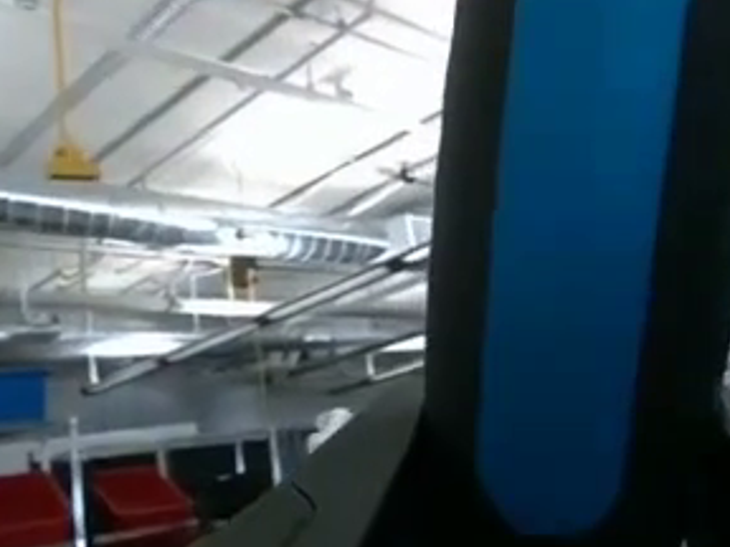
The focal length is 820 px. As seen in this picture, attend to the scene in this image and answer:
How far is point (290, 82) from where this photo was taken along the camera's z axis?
3.985 m

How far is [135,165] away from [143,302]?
1073 millimetres

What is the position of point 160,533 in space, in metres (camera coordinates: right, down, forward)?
(-0.914, 1.190, 3.920)

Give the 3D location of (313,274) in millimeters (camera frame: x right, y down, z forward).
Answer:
(-322, 7, 5571)

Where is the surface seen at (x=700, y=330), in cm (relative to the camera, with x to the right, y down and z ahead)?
(3.1, 0.5, 7.2)

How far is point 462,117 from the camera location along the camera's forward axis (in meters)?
0.075

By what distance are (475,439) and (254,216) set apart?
476.2 centimetres

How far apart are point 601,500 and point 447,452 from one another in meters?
0.015

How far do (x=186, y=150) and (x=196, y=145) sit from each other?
0.079 meters

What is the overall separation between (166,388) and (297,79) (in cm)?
231.5

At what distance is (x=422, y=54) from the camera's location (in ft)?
12.956

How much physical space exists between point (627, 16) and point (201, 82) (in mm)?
4037

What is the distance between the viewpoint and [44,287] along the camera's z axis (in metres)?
5.081

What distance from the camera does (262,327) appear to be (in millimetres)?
5473

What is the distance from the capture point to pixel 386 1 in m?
3.575

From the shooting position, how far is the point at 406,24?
3719 mm

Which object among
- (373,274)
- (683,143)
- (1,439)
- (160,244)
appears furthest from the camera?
(373,274)

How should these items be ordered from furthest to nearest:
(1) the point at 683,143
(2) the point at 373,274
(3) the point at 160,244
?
1. (2) the point at 373,274
2. (3) the point at 160,244
3. (1) the point at 683,143

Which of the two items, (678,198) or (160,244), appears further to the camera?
(160,244)

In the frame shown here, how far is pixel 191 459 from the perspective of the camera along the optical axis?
16.603 ft

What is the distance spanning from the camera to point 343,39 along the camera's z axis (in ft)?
12.397

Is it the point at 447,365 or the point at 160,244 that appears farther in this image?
the point at 160,244

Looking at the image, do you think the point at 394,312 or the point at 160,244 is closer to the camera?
the point at 160,244
